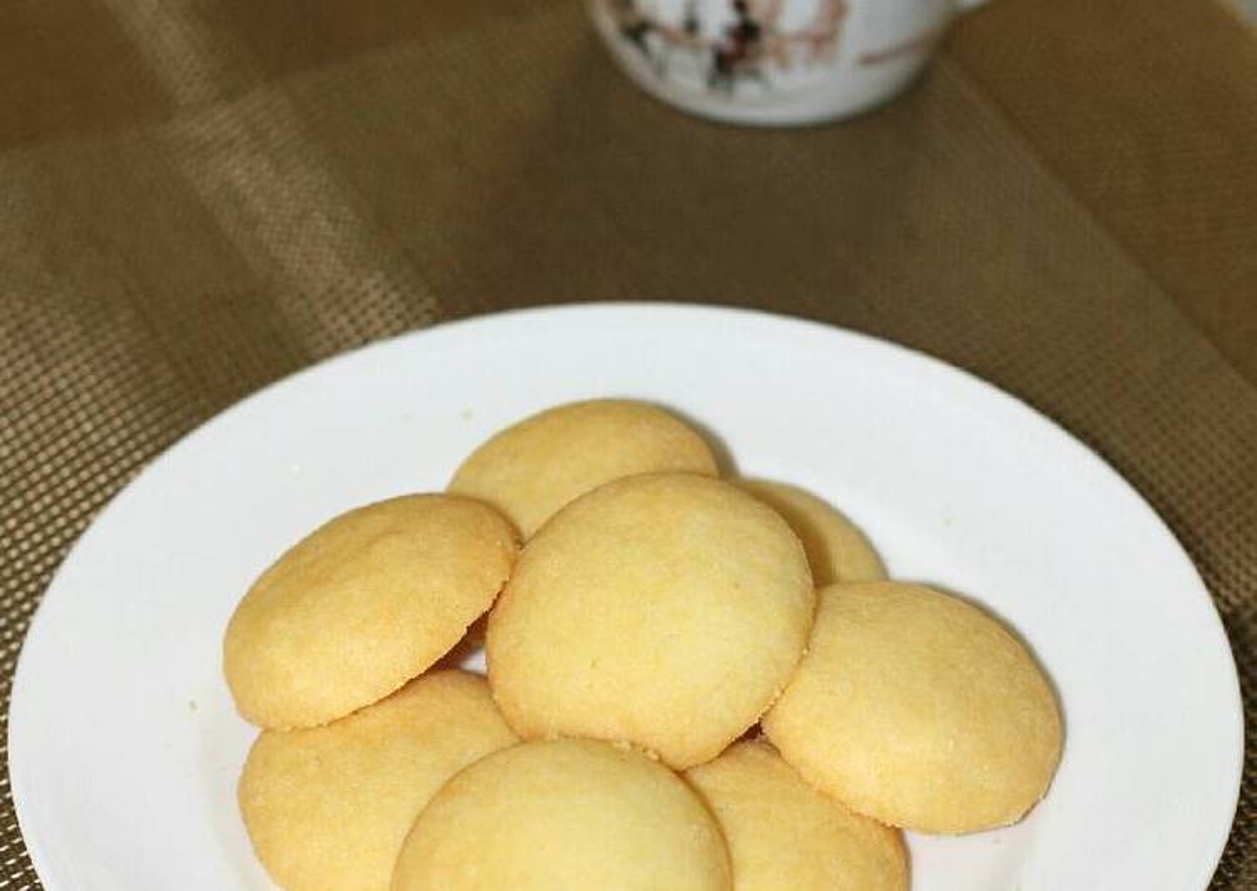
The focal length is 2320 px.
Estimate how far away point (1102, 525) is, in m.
0.39
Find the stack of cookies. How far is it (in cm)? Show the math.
Pixel: (620, 682)
Edge pixels: (225, 669), (1055, 702)
Apparent span = sqrt((1055 - 225)^2 + (702 - 669)^2) = 831 px
True span ≈ 12.9 cm
Depth = focal length * true span / apparent span = 2320 * 12.9 / 831 = 36.0 cm
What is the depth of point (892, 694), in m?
0.36
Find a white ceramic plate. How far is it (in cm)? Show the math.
Pixel: (779, 414)
Edge pixels: (51, 590), (1197, 581)
Apparent span = sqrt((1197 - 51)^2 + (590 - 581)^2) = 1146 px
True span ≈ 19.6 cm
Depth = focal length * true span / apparent span = 2320 * 19.6 / 1146 = 39.7 cm
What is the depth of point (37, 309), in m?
0.50
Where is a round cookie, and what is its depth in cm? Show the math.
Pixel: (653, 618)
Edge pixels: (489, 675), (804, 561)
Apparent span = sqrt((804 - 489)^2 + (675 - 561)^2) = 335 px
True span ≈ 5.2 cm
Depth = focal length * true span / apparent span = 2320 * 5.2 / 335 = 36.0 cm
